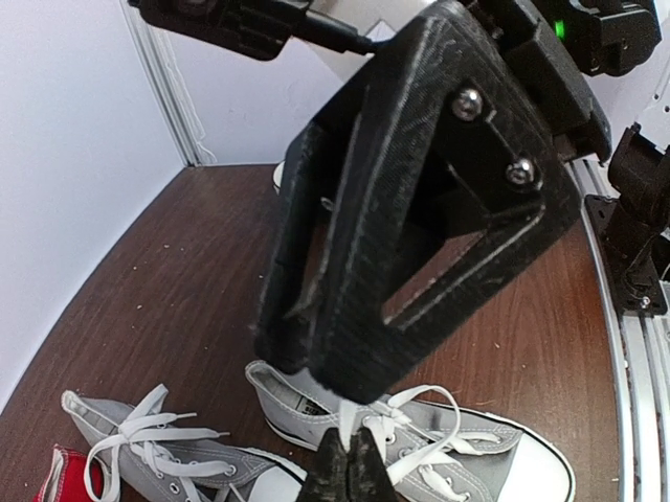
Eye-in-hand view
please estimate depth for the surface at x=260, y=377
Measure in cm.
24.1 cm.

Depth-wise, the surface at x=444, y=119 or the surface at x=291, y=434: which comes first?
The surface at x=444, y=119.

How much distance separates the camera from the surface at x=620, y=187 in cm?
27.7 cm.

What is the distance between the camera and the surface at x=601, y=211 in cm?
38.1 cm.

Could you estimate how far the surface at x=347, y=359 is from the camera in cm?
6.0 cm.

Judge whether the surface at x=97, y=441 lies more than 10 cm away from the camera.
Yes.

